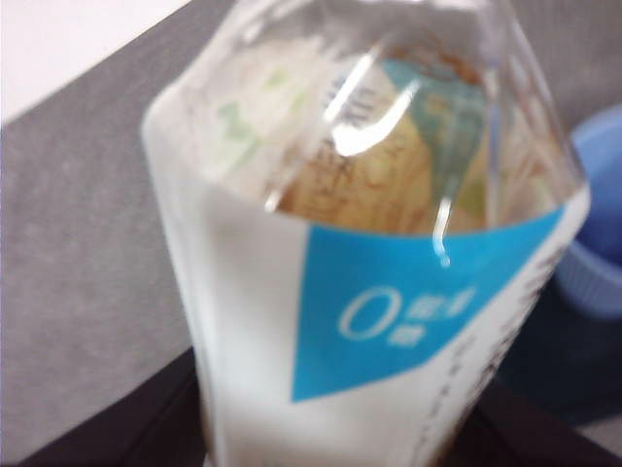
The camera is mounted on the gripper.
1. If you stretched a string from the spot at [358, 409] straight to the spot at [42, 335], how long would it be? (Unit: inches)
20.3
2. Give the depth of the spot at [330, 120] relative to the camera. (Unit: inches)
11.3
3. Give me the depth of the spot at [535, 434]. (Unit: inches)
2.8
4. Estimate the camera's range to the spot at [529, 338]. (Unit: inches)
11.3
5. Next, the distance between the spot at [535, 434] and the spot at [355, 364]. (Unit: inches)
1.6
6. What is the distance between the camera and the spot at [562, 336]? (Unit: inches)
11.0
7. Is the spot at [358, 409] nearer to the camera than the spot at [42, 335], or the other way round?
spot at [358, 409]
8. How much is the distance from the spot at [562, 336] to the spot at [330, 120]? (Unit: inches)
7.9
